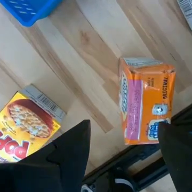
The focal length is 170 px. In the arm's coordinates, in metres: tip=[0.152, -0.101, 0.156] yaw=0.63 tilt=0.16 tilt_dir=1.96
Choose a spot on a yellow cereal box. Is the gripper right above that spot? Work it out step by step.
Yellow cereal box: at (17, 130)
Where the gripper would land: (112, 89)
Offset right in the picture: about -0.132 m
Offset up in the picture: about -0.049 m
Picture right, in the arm's axes = (cos(yaw), sin(yaw)) = (cos(0.63), sin(0.63)) = (0.808, 0.589)
Picture up, in the arm's axes = (-sin(yaw), cos(yaw)) = (-0.589, 0.808)
Move = offset right * picture right + offset up * picture up = -0.132 * (0.808, 0.589) + (-0.049) * (-0.589, 0.808) = (-0.078, -0.117) m
Target = tip + move = (0.152, -0.101) + (-0.078, -0.117) = (0.074, -0.218) m
Distance to move = sqrt((-0.078)^2 + (-0.117)^2) = 0.141 m
Lined up (within 0.02 m)? 0.141 >= 0.02, so no
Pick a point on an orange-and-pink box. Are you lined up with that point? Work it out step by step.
Orange-and-pink box: at (144, 101)
Where the gripper would land: (112, 89)
Offset right in the picture: about 0.020 m
Offset up in the picture: about 0.010 m, ignoring height (the point only appears below the landing spot because of the viewpoint)
Picture right, in the arm's axes = (cos(yaw), sin(yaw)) = (cos(0.63), sin(0.63)) = (0.808, 0.589)
Picture up, in the arm's axes = (-sin(yaw), cos(yaw)) = (-0.589, 0.808)
Move = offset right * picture right + offset up * picture up = 0.020 * (0.808, 0.589) + 0.010 * (-0.589, 0.808) = (0.010, 0.020) m
Target = tip + move = (0.152, -0.101) + (0.010, 0.020) = (0.162, -0.081) m
Distance to move = sqrt(0.010^2 + 0.020^2) = 0.022 m
Lined up (within 0.02 m)? 0.022 >= 0.02, so no
